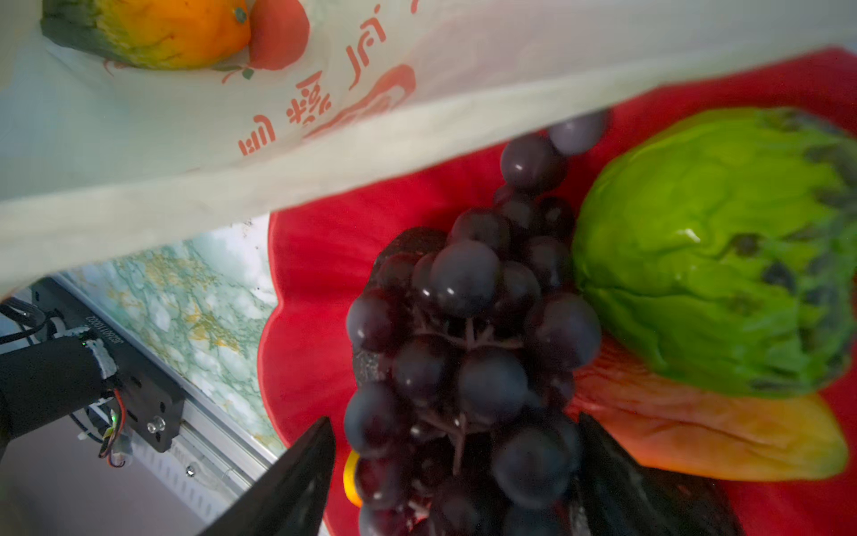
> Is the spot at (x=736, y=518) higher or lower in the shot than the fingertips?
The spot at (x=736, y=518) is lower in the shot.
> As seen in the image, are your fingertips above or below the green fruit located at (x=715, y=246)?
The fingertips appear below the green fruit located at (x=715, y=246) in the image.
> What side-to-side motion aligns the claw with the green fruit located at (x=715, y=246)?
It's 59 mm right.
